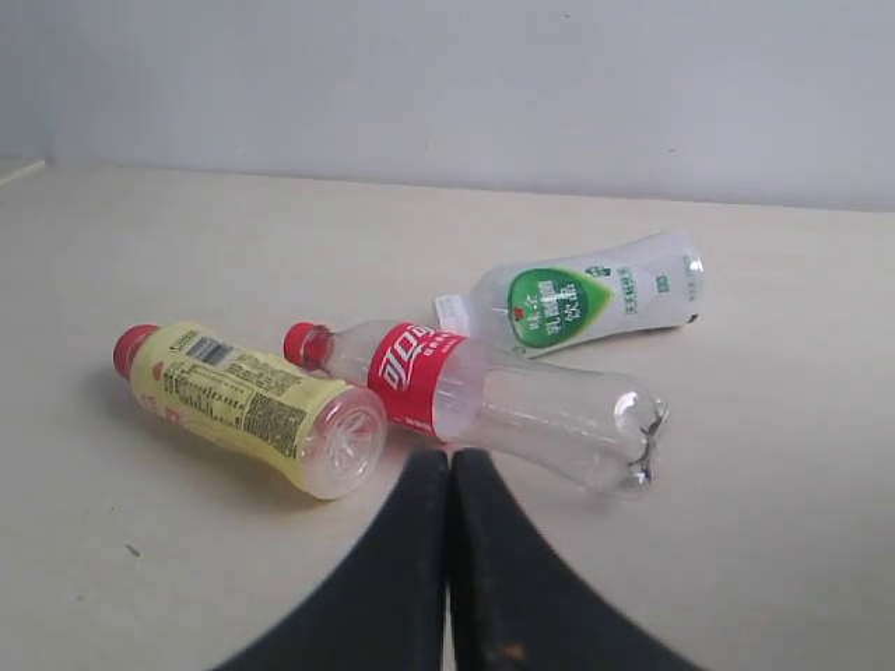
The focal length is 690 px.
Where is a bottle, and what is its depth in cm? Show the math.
Pixel: (318, 429)
Opposite edges: (229, 449), (265, 353)
Size in pixels = √((265 - 229)² + (449 - 353)²) = 103 px
Actual size ≈ 5.8 cm
Depth = focal length × actual size / size in pixels = 690 × 5.8 / 103 = 38.9 cm
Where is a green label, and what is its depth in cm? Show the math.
Pixel: (554, 304)
Opposite edges: (508, 308), (604, 308)
Size in pixels = 604 - 508 = 96 px
Actual size ≈ 6.3 cm
Depth = focal length × actual size / size in pixels = 690 × 6.3 / 96 = 45.3 cm
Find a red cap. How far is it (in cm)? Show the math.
Pixel: (132, 338)
Opposite edges: (117, 370), (142, 325)
Size in pixels = √((142 - 117)² + (370 - 325)²) = 51 px
Actual size ≈ 3.4 cm
Depth = focal length × actual size / size in pixels = 690 × 3.4 / 51 = 46.0 cm
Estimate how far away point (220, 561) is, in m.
0.363
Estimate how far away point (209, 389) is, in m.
0.396
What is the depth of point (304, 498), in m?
0.393
